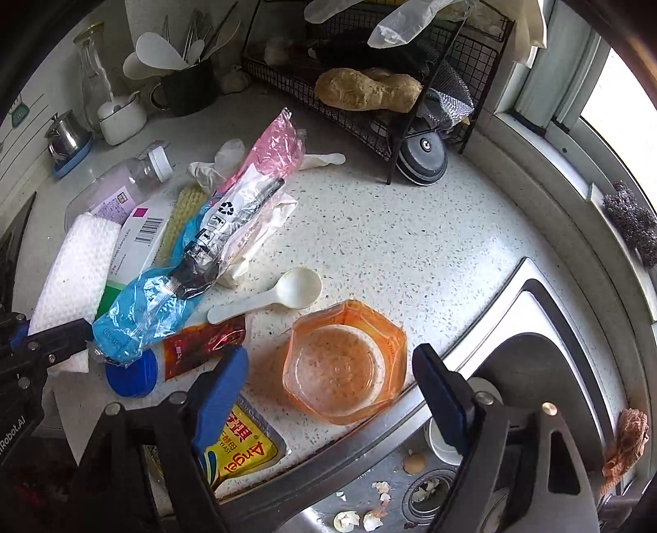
Depth of point (241, 80) from the viewer? No need to be exact. Spell it out.
Answer:
three hundred nine millimetres
Could you estimate how far the crumpled pink-and-blue wrapper near (197, 263) is from the camera? No need to be exact. Spell it out.
Answer:
one hundred thirty-two millimetres
What's the distance from my viewpoint to the white plastic scoop near (283, 295)? No need to be exact. Spell it out.
Answer:
one hundred sixty-five millimetres
What is the distance between the orange-wrapped cup near (345, 365) and the yellow yeast packet near (242, 447), measured point to point? No need to be exact. Spell it out.
Answer:
eighty-nine millimetres
How far is the yellow yeast packet near (242, 447) from me, looking through this camera? No need to be exact. Spell it out.
Answer:
one hundred twenty-one millimetres
camera to the blue cap near (132, 375) longer than camera to the sink near (534, 328)?
Answer:
no
